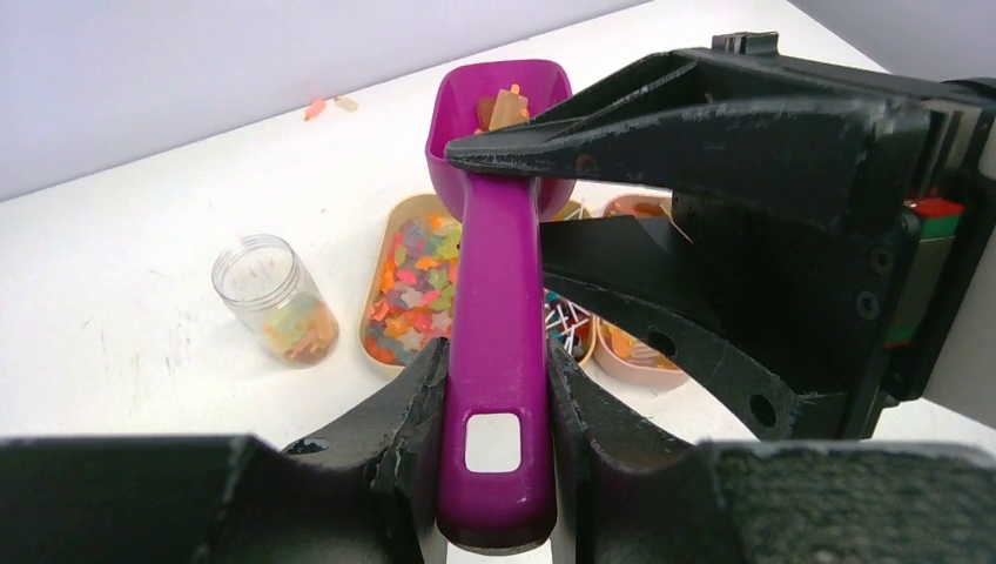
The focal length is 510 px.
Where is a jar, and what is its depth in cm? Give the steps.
Location: (264, 284)
Edges: (243, 325), (311, 279)
Apparent size = sqrt((311 - 243)^2 + (325 - 279)^2) = 82 px
Actual size: about 6.0 cm
Depth = focal length * actual size / apparent size = 510 * 6.0 / 82 = 37.3 cm
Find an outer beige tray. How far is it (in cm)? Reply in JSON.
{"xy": [423, 205], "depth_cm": 52.6}
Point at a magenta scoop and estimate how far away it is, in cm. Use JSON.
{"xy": [496, 505], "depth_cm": 9.2}
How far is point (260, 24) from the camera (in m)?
0.55
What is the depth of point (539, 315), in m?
0.12
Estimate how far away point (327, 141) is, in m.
0.61
